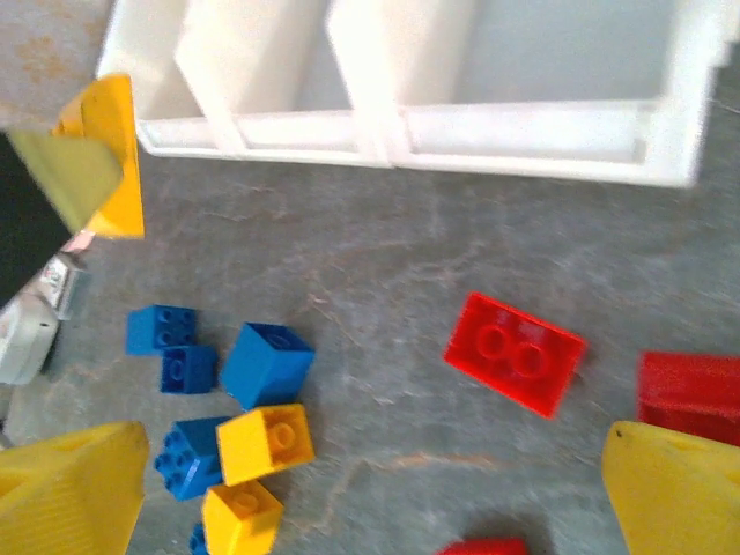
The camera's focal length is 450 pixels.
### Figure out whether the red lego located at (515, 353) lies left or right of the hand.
Right, that's it.

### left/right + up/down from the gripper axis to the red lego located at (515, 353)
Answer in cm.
Move the gripper 5.4 cm right and 3.1 cm down.

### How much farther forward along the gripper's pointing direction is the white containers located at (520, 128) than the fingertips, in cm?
I'd say 10.5 cm.

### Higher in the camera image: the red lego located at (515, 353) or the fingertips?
In the camera image, the red lego located at (515, 353) appears higher than the fingertips.

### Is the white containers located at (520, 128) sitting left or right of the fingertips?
I'd say right.

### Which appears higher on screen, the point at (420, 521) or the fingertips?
In the photo, the fingertips appear higher than the point at (420, 521).

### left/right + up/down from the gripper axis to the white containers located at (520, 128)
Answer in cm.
It's 5.4 cm right and 4.8 cm up.

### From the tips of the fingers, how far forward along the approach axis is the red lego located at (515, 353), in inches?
Around 2.9 in forward.

